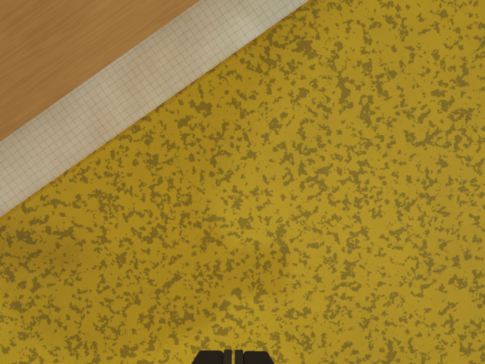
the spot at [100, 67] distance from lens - 99.2 centimeters.
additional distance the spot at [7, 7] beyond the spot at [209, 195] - 38.3 centimeters.
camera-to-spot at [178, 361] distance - 20.1 centimeters.
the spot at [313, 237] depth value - 19.8 centimeters.
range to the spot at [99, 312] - 19.9 centimeters.
